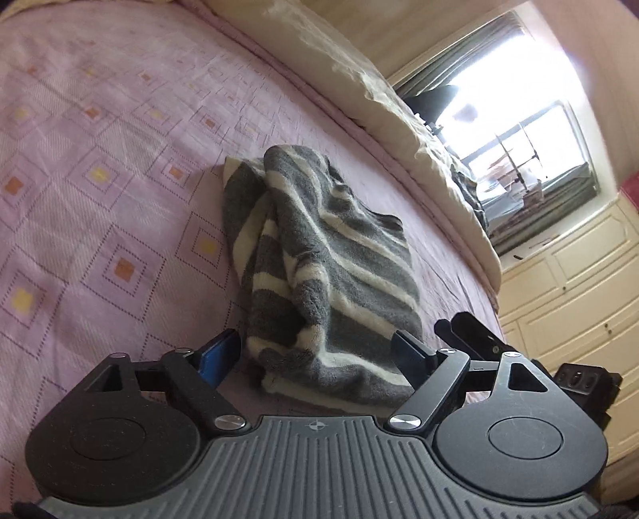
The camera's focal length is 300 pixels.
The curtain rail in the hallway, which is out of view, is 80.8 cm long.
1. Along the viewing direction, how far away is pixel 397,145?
Approximately 24.8 inches.
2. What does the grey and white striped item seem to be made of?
It seems to be made of a soft, fluffy fabric.
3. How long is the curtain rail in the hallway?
80.8 cm
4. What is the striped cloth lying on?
The striped cloth is lying on a bed.
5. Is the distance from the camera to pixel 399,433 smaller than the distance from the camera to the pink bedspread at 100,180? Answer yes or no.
Yes.
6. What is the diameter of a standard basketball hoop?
A standard basketball hoop is about 46 cm (18 inches) in diameter.
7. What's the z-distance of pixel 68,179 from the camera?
Approximately 4.4 inches.
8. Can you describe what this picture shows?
A crumpled grey and white striped cloth lies on a bed with a pinkish-lilac patterned cover, with a black gripper in the foreground and a bright window behind.
